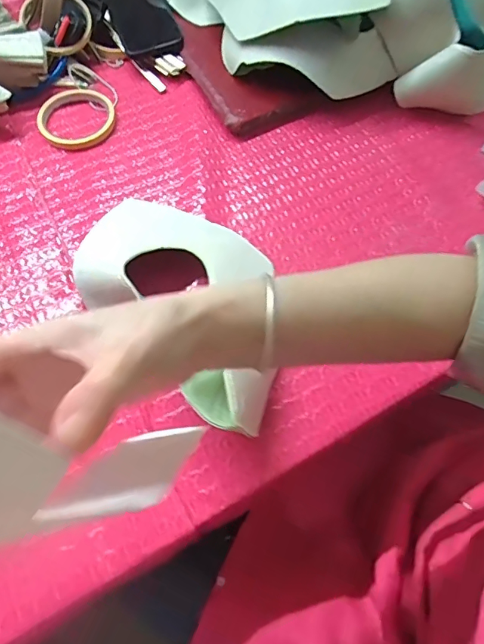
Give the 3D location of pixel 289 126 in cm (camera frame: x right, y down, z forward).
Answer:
(5.6, -23.5, 52.7)

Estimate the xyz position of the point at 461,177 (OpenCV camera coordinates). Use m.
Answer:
(0.237, -0.158, 0.490)

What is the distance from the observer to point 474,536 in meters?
0.449

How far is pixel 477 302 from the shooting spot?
26.5cm

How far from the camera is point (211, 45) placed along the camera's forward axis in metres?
0.547

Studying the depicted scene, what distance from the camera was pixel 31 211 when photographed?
469 mm

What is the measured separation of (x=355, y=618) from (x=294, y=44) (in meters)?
0.574

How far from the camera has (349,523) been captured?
511 millimetres

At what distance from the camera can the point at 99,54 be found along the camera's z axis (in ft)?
1.892

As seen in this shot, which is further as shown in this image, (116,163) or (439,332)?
(116,163)

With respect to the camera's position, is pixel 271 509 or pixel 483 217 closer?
pixel 483 217

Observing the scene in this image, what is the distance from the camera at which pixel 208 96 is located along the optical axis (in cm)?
54.1

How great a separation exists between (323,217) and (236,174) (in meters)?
0.110

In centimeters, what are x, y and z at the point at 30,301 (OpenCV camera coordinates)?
(-20.1, -2.1, 42.4)

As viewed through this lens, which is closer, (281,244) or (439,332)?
(439,332)

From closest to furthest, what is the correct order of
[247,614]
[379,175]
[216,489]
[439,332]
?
[439,332], [216,489], [247,614], [379,175]

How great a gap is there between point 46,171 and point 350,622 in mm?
540

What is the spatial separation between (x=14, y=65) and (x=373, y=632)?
0.696 m

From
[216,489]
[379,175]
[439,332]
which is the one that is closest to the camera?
[439,332]

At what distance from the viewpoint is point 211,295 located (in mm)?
223

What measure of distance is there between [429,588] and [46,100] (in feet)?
2.165

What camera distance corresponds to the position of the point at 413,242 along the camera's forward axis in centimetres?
46.3

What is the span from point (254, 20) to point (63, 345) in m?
0.576
